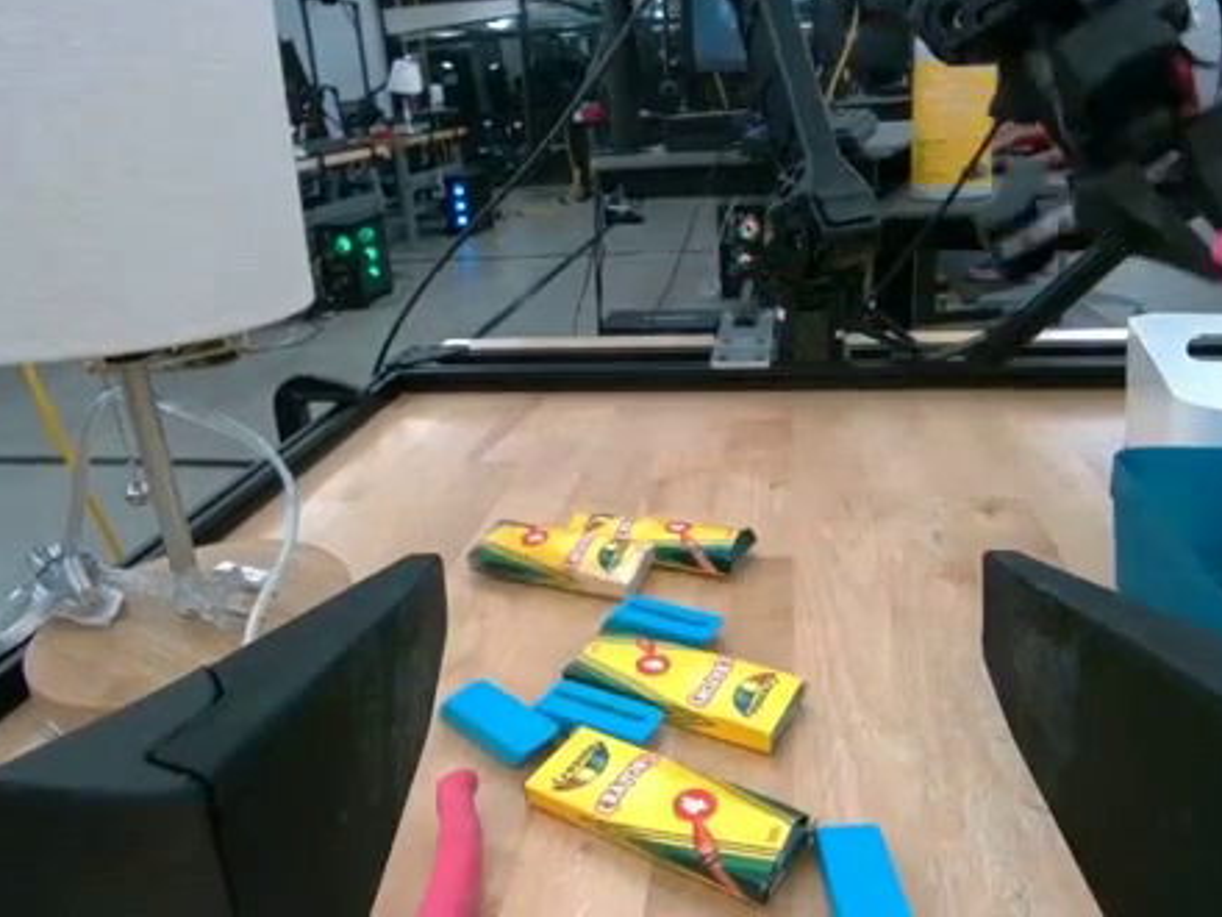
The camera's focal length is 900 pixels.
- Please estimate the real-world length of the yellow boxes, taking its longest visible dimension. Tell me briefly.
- 9.8 centimeters, roughly.
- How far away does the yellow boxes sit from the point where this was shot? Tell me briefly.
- 37.5 centimeters.
